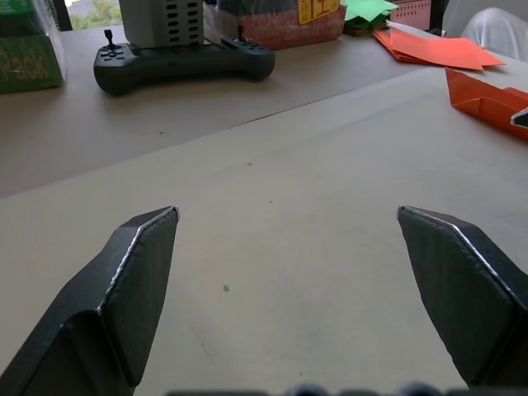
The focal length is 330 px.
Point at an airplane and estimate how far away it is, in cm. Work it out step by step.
Position in the image: (486, 103)
Edges: (480, 119), (494, 86)
Size in pixels = √((494 - 480)² + (119 - 86)²) = 36 px
True size ≈ 3.6 cm
Depth = focal length · true size / size in pixels = 330 · 3.6 / 36 = 33.0 cm
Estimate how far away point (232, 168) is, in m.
0.255
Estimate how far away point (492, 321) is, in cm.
6.3
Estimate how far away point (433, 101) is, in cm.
36.9
